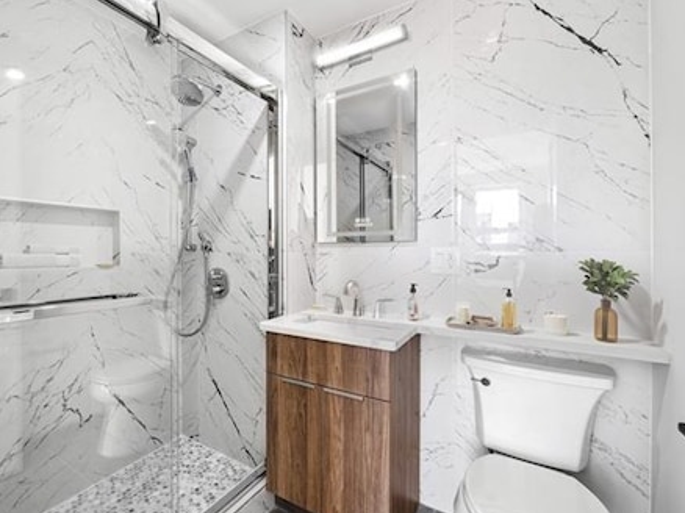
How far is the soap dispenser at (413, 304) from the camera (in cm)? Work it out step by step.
Edge pixels: (413, 283), (413, 321)
Real size ~ 16.7 cm
Size in pixels = 321 - 283 = 38 px
Focal length ~ 340 px
Distance from the camera = focal length * real size / size in pixels = 340 * 16.7 / 38 = 149.4 cm
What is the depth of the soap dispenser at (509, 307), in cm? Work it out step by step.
Edge pixels: (509, 288), (507, 330)
Real size ~ 16.2 cm
Size in pixels = sqrt((509 - 507)**2 + (330 - 288)**2) = 42 px
Distance from the camera = focal length * real size / size in pixels = 340 * 16.2 / 42 = 131.1 cm
